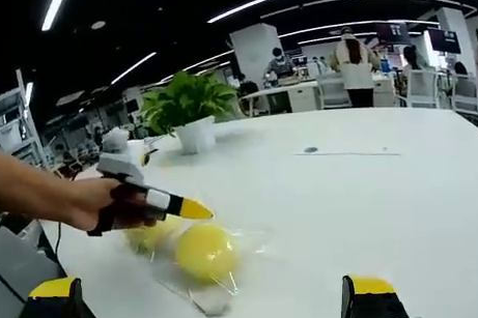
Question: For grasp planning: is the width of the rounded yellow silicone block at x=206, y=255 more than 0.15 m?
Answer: no

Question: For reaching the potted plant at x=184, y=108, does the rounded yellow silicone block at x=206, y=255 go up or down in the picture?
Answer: up

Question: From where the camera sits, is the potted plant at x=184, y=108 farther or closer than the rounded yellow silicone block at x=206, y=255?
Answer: farther

